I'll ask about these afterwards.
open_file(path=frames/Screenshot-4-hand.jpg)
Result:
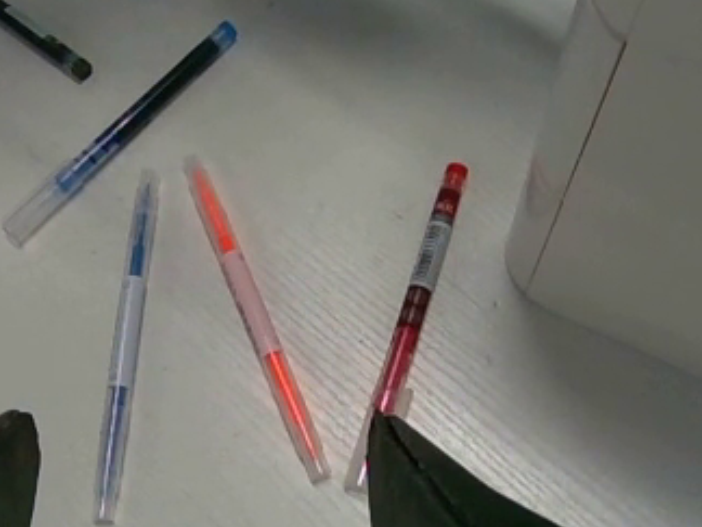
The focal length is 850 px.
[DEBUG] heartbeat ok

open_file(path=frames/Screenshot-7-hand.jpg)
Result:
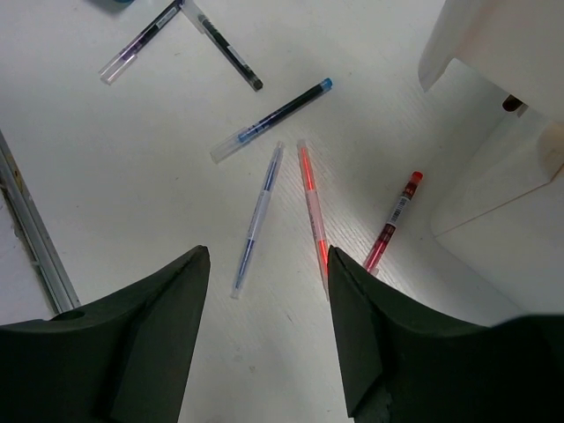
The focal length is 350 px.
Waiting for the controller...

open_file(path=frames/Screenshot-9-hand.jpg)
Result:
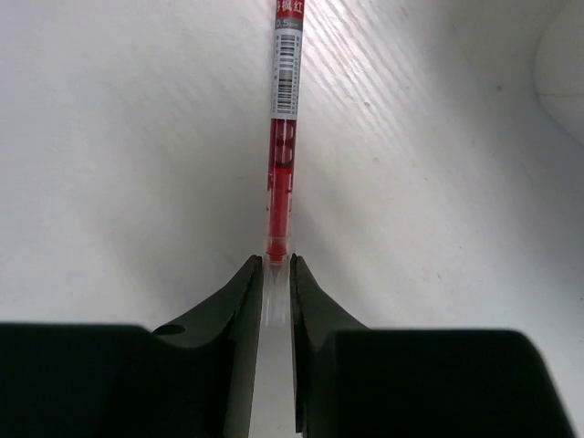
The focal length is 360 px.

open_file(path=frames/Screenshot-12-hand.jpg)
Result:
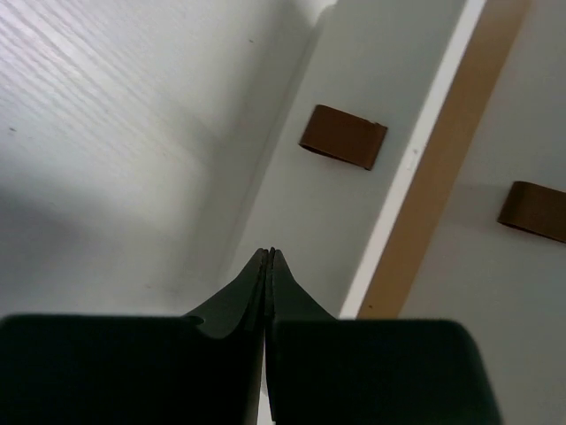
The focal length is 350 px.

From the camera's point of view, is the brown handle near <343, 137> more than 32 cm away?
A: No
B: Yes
A: No
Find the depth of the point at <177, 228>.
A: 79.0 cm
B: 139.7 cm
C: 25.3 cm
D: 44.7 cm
C: 25.3 cm
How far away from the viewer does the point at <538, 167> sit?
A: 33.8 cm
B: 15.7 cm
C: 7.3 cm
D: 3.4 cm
B: 15.7 cm
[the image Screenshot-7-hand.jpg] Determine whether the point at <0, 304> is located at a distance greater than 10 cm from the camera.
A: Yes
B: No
A: Yes
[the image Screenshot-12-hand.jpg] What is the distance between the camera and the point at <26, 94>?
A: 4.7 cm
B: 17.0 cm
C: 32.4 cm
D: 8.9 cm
B: 17.0 cm
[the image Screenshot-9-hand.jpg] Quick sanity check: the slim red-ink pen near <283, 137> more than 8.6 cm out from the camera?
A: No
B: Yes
B: Yes
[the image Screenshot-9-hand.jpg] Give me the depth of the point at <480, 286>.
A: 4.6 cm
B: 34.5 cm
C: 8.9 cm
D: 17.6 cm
D: 17.6 cm
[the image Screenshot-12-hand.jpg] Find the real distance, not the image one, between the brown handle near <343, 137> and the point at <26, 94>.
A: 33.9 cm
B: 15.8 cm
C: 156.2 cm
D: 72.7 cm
B: 15.8 cm
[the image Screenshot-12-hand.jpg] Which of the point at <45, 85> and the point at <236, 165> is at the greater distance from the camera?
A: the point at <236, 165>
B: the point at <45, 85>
A: the point at <236, 165>
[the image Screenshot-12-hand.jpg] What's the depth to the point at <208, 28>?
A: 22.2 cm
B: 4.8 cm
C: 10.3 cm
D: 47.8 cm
A: 22.2 cm
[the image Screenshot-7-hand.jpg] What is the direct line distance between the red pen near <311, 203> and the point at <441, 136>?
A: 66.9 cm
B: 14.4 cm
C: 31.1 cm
B: 14.4 cm
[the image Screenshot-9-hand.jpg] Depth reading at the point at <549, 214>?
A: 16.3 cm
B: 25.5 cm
A: 16.3 cm
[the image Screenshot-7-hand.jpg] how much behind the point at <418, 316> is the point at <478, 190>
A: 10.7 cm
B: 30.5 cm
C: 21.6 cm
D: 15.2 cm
D: 15.2 cm
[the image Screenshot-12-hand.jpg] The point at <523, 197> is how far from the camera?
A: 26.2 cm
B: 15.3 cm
B: 15.3 cm
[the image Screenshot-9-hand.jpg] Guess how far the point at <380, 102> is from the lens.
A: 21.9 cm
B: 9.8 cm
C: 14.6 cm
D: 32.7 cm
C: 14.6 cm
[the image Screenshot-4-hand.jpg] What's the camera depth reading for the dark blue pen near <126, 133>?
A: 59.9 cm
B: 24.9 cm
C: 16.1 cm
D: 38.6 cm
D: 38.6 cm
